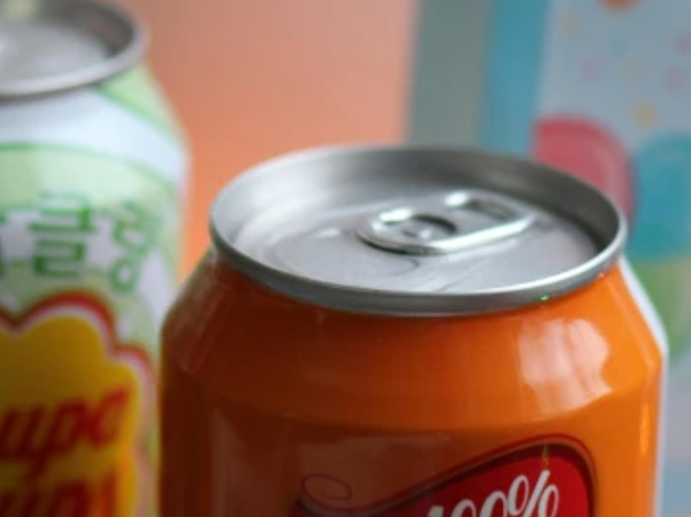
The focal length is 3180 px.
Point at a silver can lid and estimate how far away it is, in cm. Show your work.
Location: (414, 232)
Edge pixels: (210, 224), (621, 235)
Span in pixels = sqrt((621 - 210)^2 + (235 - 224)^2) = 411 px
True span: about 5.4 cm
Distance = focal length * true span / span in pixels = 3180 * 5.4 / 411 = 41.8 cm
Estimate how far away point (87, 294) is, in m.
0.455
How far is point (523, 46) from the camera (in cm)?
50.5
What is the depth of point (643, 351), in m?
0.406
